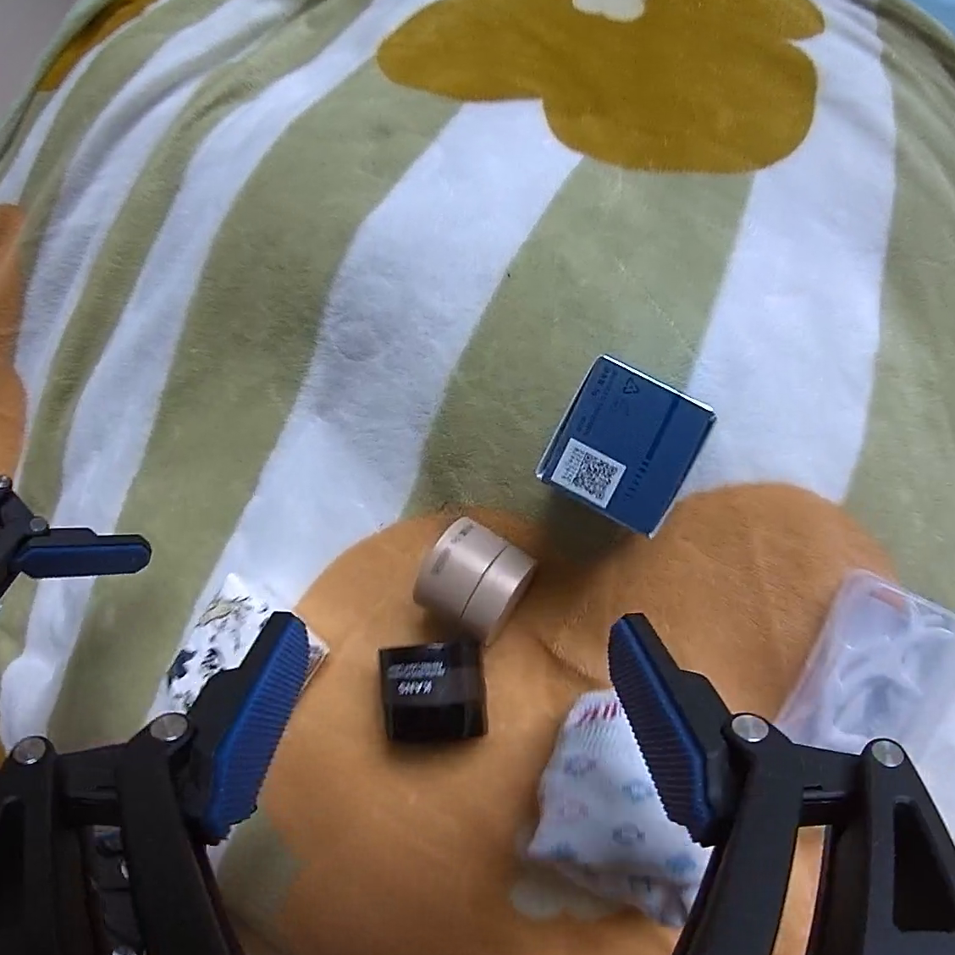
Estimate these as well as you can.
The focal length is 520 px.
The blue box at (628, 454): how wide? Roughly is fine. about 35 millimeters
Find the real distance, not the image one, between the blue box at (628, 454) and the black jar at (433, 691). Roughly is fine. about 89 millimeters
Work out how far the black jar at (433, 691) is from the camera's viewpoint. Roughly is fine. about 149 millimeters
If you measured from the camera, would the beige round tin at (480, 581) or the blue box at (628, 454) be closer? the blue box
